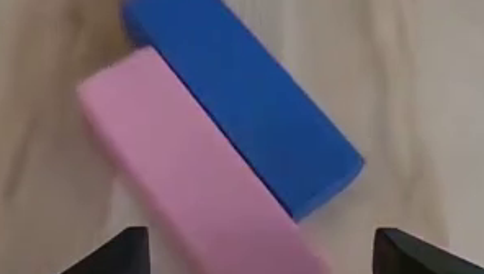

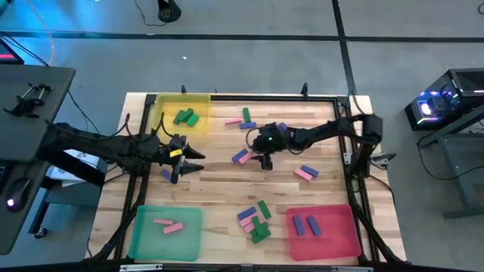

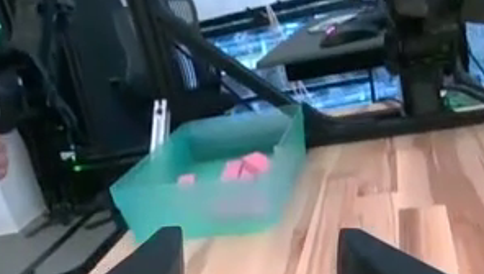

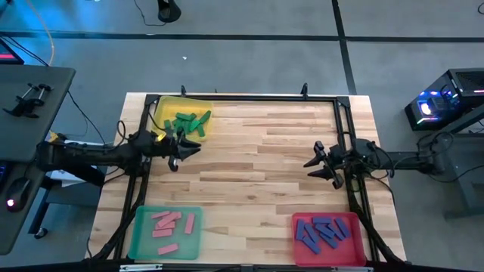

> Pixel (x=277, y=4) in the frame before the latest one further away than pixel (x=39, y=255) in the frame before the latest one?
yep
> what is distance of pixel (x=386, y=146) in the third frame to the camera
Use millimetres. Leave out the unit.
703
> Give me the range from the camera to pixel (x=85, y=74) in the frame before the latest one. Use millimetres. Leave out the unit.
2706
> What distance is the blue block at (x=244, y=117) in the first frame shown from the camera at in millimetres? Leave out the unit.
133
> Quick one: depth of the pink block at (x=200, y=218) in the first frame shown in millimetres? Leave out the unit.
120
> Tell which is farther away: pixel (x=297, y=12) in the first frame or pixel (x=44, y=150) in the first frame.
pixel (x=297, y=12) in the first frame
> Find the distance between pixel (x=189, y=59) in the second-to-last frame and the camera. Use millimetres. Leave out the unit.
819
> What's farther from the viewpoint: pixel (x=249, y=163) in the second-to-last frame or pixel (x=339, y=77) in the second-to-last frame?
pixel (x=339, y=77) in the second-to-last frame
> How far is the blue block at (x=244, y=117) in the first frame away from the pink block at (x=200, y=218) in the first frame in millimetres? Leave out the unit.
29
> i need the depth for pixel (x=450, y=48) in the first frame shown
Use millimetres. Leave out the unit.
171
